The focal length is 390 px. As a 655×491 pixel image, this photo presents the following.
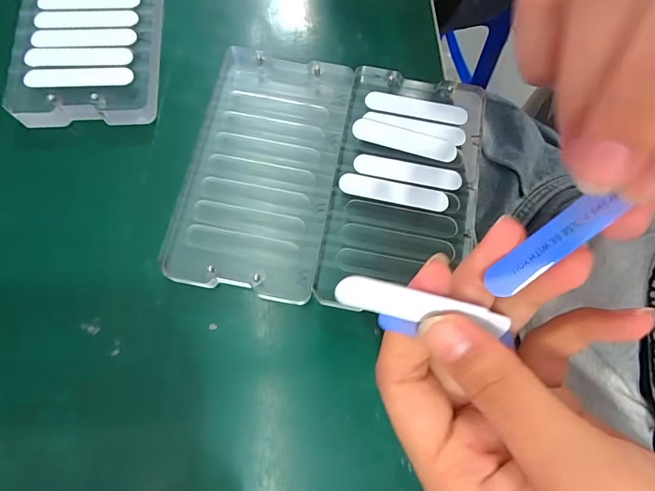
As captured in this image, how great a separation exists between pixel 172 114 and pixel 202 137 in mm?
32

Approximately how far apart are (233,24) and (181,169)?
0.310 feet

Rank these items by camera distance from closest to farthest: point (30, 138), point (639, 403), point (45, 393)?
1. point (45, 393)
2. point (30, 138)
3. point (639, 403)

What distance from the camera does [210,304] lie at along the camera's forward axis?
17.6 cm

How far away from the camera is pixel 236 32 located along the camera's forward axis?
21.8 cm

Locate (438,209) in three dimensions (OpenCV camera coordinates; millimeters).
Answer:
(52, -17, 181)

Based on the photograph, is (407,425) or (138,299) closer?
(407,425)

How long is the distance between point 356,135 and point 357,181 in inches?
0.98

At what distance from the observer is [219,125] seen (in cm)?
18.9

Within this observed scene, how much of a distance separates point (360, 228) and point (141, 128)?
0.125m

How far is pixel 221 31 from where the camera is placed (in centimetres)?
22.0

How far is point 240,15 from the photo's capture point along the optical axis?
224 mm

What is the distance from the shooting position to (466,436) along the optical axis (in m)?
0.114

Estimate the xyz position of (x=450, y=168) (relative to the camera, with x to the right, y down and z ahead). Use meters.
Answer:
(0.059, -0.037, 0.187)

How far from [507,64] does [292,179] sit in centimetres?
82.7

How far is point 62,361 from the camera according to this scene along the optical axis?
168mm

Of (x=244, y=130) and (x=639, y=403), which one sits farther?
(x=639, y=403)

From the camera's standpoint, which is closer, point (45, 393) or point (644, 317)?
point (644, 317)

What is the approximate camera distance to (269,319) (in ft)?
0.575

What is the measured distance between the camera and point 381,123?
0.191m

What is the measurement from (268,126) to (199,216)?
0.056 m

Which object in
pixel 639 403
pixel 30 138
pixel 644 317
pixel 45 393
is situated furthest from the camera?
pixel 639 403

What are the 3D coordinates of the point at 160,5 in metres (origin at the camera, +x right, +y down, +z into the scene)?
(-0.092, -0.132, 0.212)
